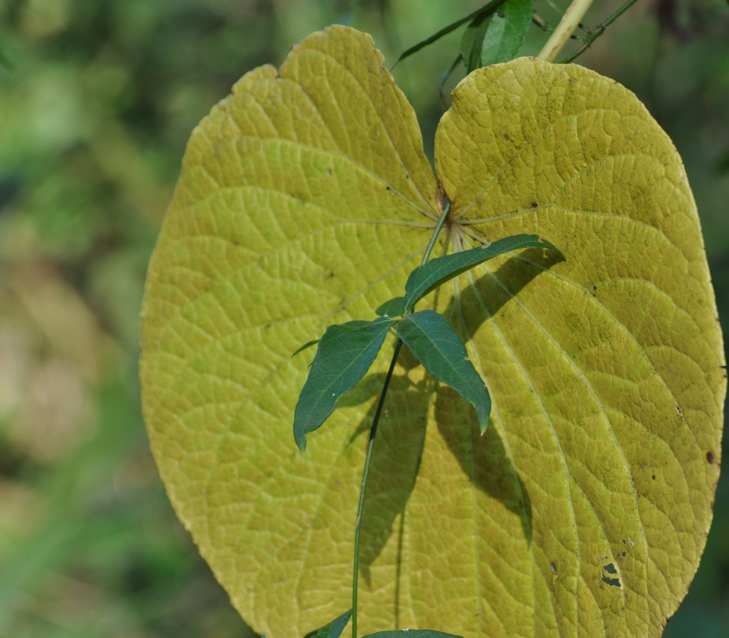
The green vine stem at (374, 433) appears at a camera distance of 30.8cm.
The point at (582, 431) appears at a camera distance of 31.2cm.
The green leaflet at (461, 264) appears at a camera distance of 29.5cm.
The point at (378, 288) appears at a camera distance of 34.9cm.
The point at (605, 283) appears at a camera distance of 30.3cm.
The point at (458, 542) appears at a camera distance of 34.0cm.
